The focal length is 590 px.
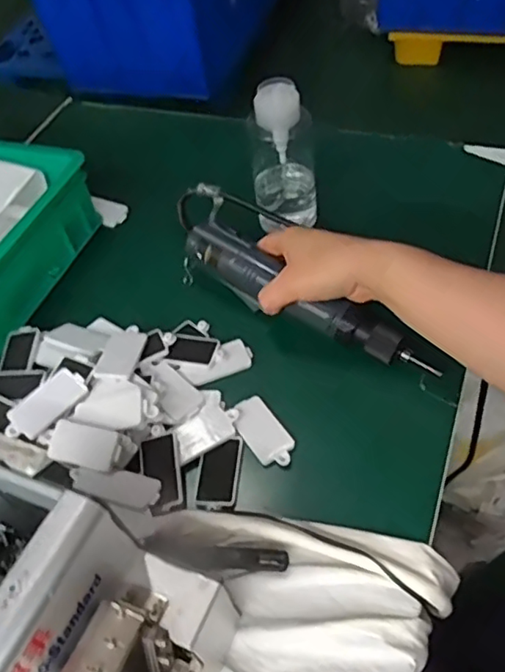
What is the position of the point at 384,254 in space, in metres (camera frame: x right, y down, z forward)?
(0.101, -0.061, 0.450)

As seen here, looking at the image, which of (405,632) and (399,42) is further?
(399,42)

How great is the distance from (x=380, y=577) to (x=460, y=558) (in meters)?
0.757

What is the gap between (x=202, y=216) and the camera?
576 millimetres

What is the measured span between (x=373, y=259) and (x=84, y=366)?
0.257m

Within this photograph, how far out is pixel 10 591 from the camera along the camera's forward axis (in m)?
0.270

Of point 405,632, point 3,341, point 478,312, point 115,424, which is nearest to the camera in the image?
point 405,632

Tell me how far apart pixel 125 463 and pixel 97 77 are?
1.708 m

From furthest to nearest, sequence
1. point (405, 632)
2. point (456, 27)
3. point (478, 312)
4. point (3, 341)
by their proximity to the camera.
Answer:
point (456, 27)
point (3, 341)
point (478, 312)
point (405, 632)

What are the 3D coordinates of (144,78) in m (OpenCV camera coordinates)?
(-0.314, -0.757, 1.842)

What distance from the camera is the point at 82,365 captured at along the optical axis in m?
0.511

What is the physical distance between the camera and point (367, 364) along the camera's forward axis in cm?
50.2

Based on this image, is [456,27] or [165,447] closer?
[165,447]

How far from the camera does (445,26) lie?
190.6 cm

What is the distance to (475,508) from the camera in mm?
932

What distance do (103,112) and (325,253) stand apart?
1.547 feet

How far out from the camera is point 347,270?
0.462m

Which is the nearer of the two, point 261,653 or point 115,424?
point 261,653

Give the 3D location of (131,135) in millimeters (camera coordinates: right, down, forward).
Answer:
(-160, -263, 819)

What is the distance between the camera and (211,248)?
55.5 centimetres

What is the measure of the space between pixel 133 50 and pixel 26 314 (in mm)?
1441

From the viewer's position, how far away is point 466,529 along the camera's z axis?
983 mm

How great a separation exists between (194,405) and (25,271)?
0.721 feet
